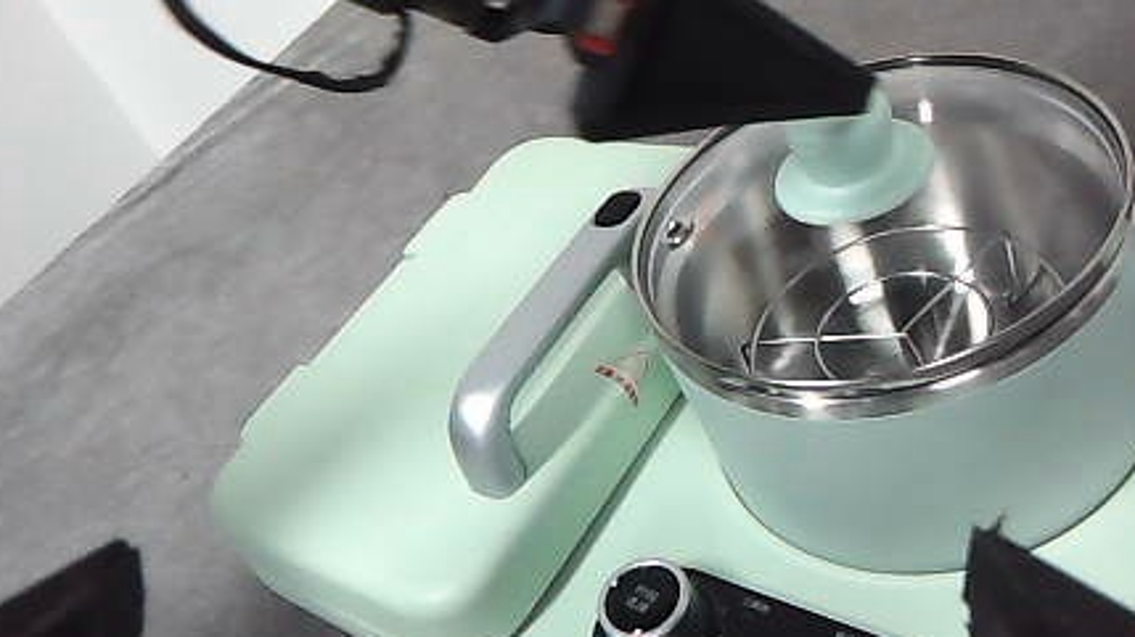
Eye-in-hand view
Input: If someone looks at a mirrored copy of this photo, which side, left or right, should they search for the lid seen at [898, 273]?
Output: left
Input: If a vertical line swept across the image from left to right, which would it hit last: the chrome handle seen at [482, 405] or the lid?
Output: the lid
